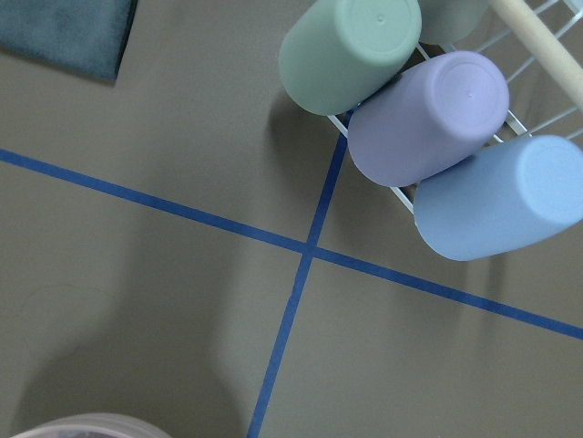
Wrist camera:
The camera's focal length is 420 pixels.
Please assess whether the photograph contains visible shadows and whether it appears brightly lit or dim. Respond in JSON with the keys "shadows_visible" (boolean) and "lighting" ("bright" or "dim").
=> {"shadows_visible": true, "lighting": "dim"}
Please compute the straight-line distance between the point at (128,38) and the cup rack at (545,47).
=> The distance is about 33.8 cm.
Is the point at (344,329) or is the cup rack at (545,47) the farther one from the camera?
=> the point at (344,329)
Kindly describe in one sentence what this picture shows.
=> The picture shows several pastel-coloured cups on a white wire rack, standing on a greyish surface marked with crossing blue lines, with a dark folded cloth in one corner and part of a pale rounded object at the lower edge.
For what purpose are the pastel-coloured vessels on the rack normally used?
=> Holding beverages for drinking.
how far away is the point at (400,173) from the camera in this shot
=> Close to 30.0 cm.
